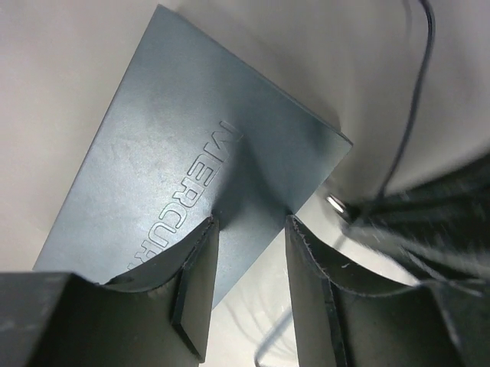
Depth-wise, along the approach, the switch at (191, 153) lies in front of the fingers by 0.010 m.
